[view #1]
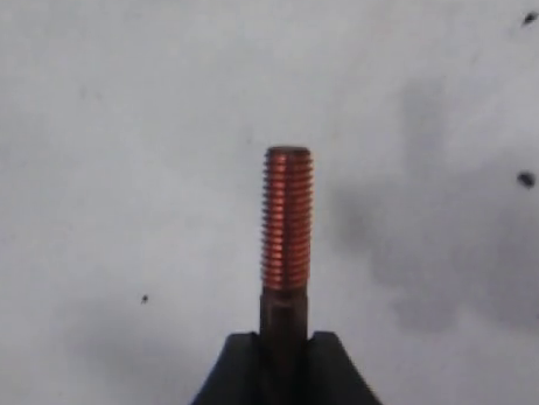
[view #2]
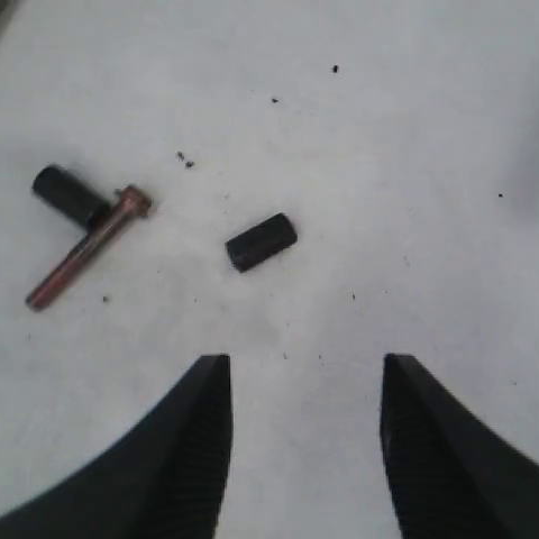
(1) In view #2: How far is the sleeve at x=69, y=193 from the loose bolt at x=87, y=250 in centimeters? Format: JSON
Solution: {"result_cm": 2.9}
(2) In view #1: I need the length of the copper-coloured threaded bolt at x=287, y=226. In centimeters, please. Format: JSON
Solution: {"result_cm": 2.6}
